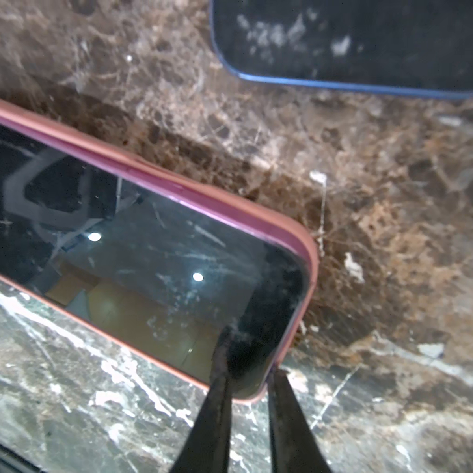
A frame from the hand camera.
[request] tcp to the blue-edged phone along the approach axis, how far
Answer in millimeters.
[reply] 7 mm
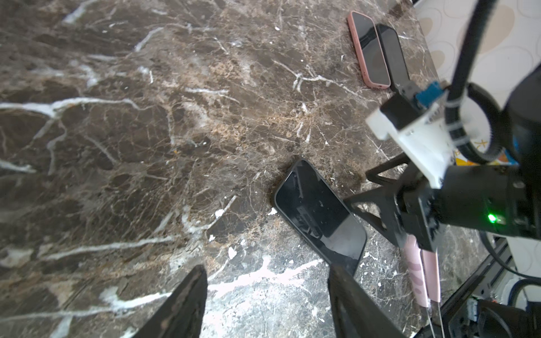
[request] tcp to the phone along the approach axis, how far
Answer in millimeters.
[reply] 130 mm
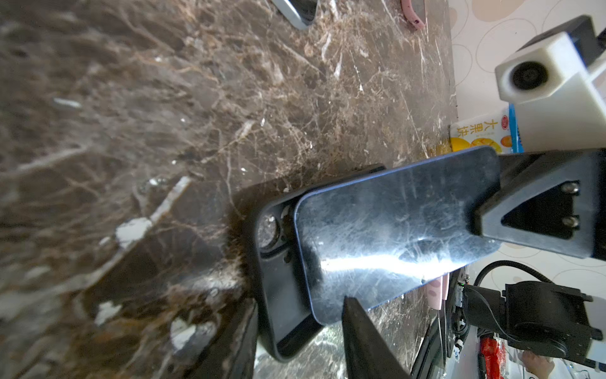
[request] tcp to the black phone case at <275, 268> along the approach axis, how far
Answer in millimeters.
[reply] 17 mm
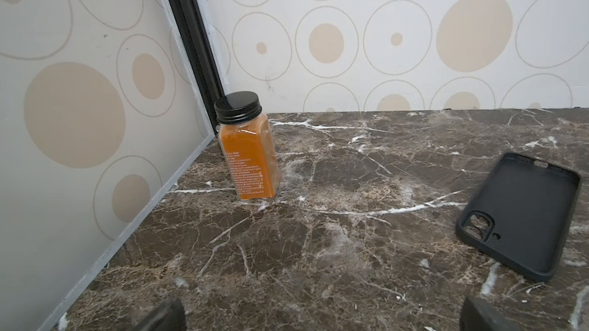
[request] tcp to the orange bottle along the approach axis, how far
Answer in millimeters.
[reply] 184 mm
